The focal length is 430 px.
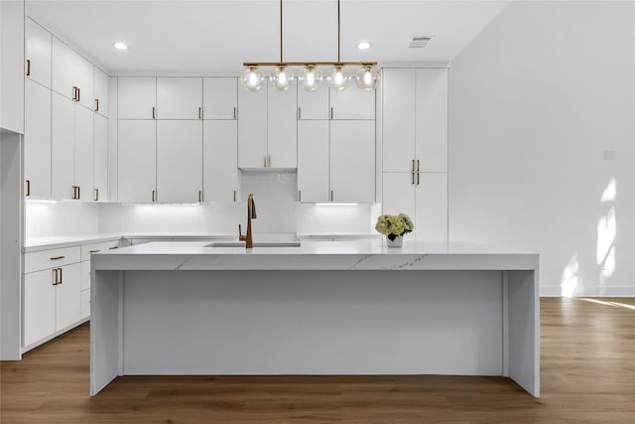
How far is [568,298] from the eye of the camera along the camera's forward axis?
5727 millimetres

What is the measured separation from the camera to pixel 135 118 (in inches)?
209

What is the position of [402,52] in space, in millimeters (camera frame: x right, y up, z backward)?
(922, 1736, -4707)

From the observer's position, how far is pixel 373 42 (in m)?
4.42

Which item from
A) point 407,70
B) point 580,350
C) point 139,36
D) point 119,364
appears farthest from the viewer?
point 407,70

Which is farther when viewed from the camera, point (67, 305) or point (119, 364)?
point (67, 305)

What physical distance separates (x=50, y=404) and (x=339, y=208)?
3.87 metres

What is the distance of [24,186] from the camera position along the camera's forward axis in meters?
3.49

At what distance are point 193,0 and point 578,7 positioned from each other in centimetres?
518

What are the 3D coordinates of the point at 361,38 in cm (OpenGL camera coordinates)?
(44, 173, -432)

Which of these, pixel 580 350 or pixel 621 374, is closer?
pixel 621 374

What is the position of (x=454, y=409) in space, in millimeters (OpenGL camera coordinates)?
(783, -1125, -2469)

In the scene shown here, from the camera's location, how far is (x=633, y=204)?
589cm

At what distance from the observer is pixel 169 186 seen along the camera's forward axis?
5320 millimetres

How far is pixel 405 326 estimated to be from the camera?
2.94 m

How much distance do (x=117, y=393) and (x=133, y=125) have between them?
357cm

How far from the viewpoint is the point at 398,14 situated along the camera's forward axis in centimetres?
381

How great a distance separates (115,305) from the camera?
2885 millimetres

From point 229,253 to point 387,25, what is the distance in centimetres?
269

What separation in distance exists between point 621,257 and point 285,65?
18.1 feet

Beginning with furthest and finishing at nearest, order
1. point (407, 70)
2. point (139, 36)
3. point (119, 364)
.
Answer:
point (407, 70) → point (139, 36) → point (119, 364)

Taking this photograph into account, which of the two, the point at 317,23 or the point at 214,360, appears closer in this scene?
the point at 214,360

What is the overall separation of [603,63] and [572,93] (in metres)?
0.59
